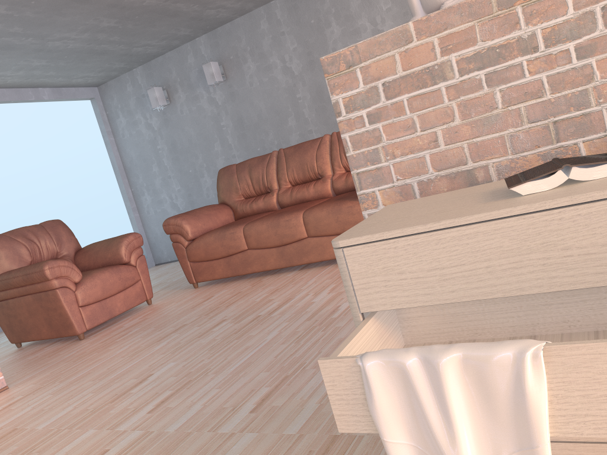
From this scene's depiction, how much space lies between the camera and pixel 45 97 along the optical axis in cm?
619

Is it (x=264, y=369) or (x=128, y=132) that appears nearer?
(x=264, y=369)

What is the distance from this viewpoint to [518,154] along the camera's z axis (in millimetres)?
1309

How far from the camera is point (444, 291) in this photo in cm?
100

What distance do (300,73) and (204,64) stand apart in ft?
4.09

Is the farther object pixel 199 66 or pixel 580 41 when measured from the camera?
pixel 199 66

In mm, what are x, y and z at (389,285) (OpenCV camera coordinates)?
(173, 116, 1055)

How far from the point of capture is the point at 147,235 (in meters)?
7.09

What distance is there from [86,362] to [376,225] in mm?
2614

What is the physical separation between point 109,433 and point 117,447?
15cm

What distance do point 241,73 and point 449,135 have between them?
15.7 ft

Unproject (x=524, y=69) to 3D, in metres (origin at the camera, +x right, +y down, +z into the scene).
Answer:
(0.53, -0.38, 1.26)

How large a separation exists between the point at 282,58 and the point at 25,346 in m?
3.64

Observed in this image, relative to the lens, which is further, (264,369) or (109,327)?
(109,327)

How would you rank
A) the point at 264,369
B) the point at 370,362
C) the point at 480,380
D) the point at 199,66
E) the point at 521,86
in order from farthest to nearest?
the point at 199,66
the point at 264,369
the point at 521,86
the point at 370,362
the point at 480,380

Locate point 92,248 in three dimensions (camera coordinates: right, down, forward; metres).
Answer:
(-1.81, 0.18, 4.49)

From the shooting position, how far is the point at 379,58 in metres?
1.41

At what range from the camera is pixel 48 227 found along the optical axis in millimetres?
4519

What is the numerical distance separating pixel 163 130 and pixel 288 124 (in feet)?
5.81

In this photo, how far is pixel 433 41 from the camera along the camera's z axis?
52.7 inches

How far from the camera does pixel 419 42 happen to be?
53.3 inches

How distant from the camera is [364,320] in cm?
110

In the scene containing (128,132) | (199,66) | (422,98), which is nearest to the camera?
(422,98)
